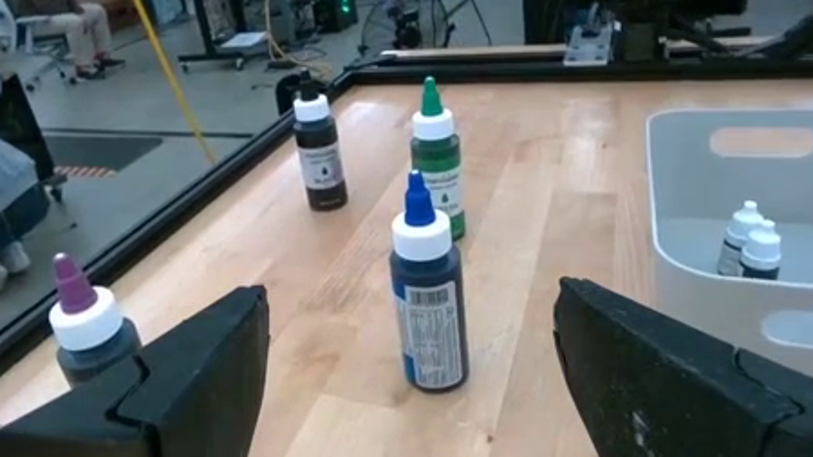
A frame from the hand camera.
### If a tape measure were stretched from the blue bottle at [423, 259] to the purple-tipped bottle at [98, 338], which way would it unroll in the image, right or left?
left

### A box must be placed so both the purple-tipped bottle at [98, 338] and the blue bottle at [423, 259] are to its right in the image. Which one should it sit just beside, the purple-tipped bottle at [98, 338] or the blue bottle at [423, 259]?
the purple-tipped bottle

